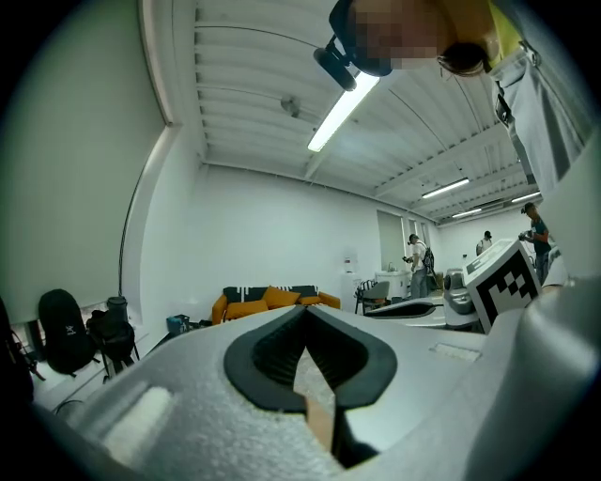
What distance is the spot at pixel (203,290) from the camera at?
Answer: 1.84 meters
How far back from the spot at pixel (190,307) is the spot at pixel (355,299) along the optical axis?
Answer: 0.83 meters
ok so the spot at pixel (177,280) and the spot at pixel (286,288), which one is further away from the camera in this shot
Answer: the spot at pixel (286,288)
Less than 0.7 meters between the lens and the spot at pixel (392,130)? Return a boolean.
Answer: false
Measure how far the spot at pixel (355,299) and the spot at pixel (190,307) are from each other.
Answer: 2.84 meters
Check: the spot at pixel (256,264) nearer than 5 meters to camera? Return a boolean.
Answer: true
